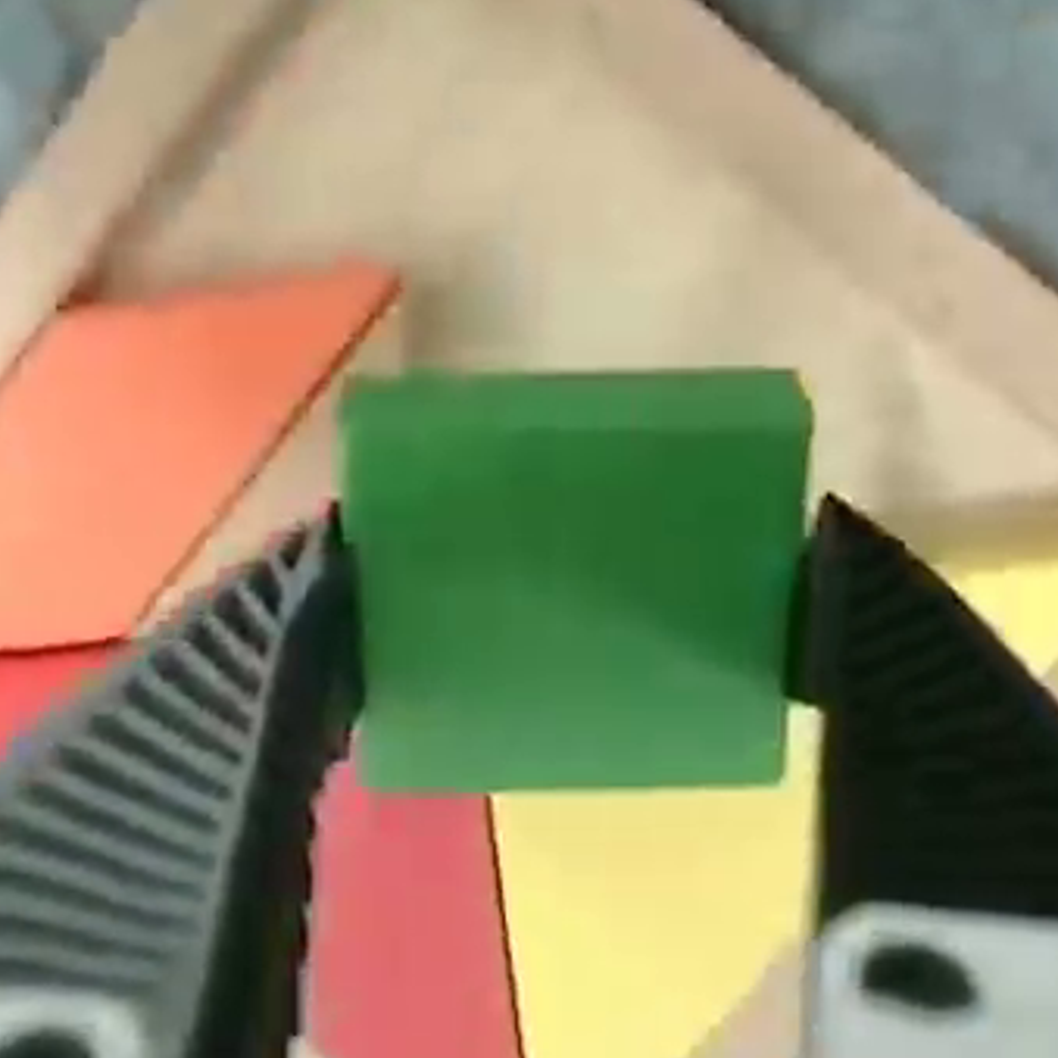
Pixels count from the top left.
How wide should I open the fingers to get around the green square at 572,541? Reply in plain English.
The real width of the green square at 572,541 is roughly 1.4in.
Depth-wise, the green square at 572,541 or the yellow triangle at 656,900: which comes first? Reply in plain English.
Between the green square at 572,541 and the yellow triangle at 656,900, the lens is nearest to the green square.
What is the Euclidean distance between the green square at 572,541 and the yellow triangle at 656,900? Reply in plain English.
The estimated distance from the yellow triangle at 656,900 to the green square at 572,541 is 2.1in.
